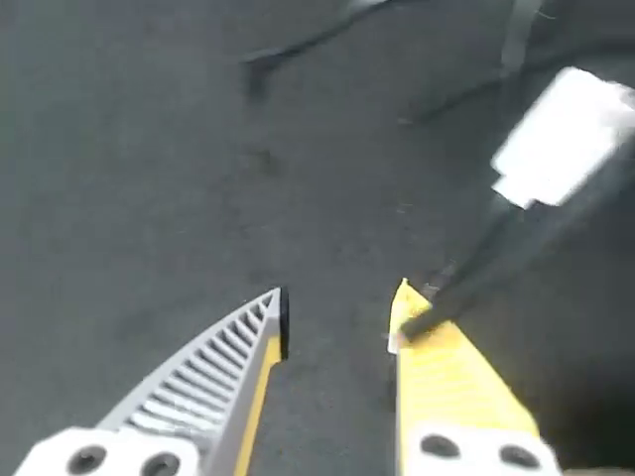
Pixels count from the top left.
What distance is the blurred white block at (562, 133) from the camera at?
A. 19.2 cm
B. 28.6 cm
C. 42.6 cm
A
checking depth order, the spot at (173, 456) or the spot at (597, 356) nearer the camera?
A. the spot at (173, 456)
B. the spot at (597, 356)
A
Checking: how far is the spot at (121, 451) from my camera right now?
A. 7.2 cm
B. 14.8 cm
A
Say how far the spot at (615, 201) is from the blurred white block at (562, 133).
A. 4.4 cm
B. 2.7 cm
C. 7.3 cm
A
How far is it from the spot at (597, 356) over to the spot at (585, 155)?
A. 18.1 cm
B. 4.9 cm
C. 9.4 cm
C
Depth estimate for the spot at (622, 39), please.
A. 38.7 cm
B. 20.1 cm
B
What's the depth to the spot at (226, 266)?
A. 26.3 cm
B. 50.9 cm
A
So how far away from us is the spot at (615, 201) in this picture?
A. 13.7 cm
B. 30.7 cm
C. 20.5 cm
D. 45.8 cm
C
